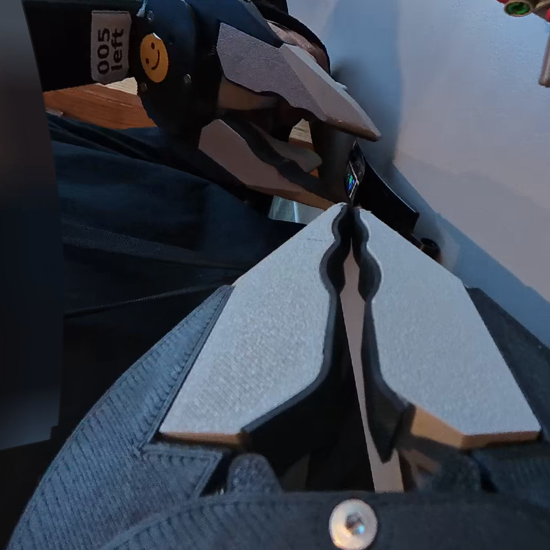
> Please give distance of the point at (234, 63) from the panel at (374, 186). Answer in a sentence.
I'd say 10.5cm.
> Please give distance of the point at (114, 326) from the point at (215, 439). Answer in a sentence.
I'd say 21.1cm.
> Please give distance of the point at (397, 297) from the point at (398, 421). Answer in a sentence.
I'd say 3.0cm.
